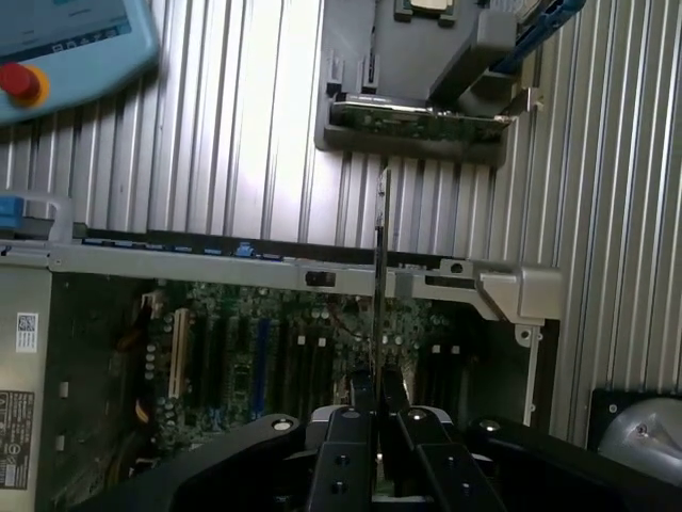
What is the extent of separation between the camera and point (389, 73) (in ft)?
1.415

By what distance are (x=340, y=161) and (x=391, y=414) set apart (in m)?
0.353

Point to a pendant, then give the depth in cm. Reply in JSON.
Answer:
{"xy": [64, 44], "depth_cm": 38.5}

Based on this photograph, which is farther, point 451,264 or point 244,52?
point 244,52

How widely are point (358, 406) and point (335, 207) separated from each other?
33.3 cm

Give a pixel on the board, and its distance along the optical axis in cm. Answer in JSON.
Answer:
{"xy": [246, 364], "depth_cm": 42.3}

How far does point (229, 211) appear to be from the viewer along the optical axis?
42.9cm

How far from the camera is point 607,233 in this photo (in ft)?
1.519

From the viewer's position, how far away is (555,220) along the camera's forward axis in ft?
1.490

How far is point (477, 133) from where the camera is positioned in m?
0.393

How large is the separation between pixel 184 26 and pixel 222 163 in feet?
0.477

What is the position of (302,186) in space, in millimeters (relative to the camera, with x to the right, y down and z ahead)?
(-40, -77, 435)

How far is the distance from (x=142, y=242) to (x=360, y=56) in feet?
0.957

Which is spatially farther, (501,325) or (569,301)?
(569,301)

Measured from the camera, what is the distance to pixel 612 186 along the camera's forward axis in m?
0.461

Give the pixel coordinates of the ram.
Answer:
(383, 245)

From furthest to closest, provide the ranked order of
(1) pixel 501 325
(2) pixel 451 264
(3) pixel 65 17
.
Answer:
(3) pixel 65 17 → (1) pixel 501 325 → (2) pixel 451 264

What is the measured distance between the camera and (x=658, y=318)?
1.556 feet

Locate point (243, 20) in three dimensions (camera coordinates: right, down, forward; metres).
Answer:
(-0.100, -0.247, 0.429)

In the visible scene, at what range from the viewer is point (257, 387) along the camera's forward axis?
42.2 centimetres
